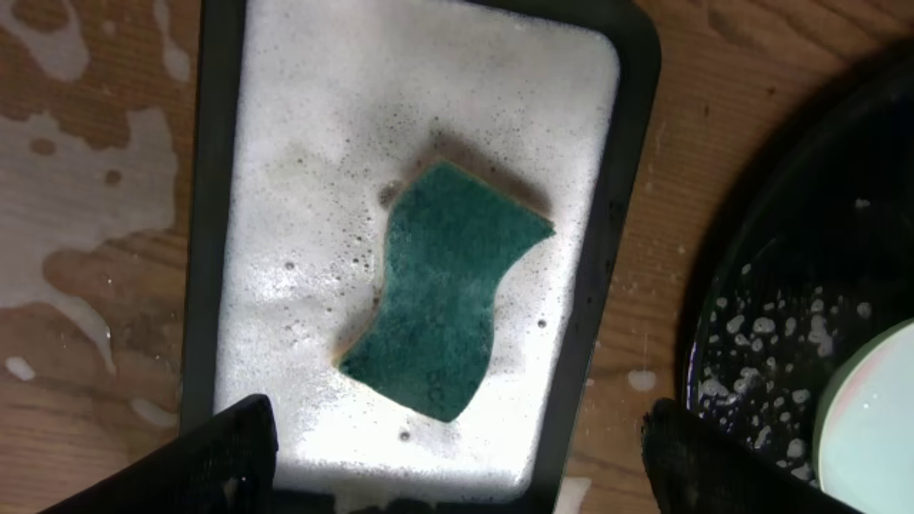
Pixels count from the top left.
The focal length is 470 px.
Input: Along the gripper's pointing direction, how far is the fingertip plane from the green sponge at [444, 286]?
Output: about 125 millimeters
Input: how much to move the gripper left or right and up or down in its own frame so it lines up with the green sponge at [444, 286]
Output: 7 millimeters to the left and 39 millimeters down
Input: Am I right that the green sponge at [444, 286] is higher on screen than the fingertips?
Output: yep
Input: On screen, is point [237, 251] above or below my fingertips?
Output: above
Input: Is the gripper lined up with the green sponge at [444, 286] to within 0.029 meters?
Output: nope
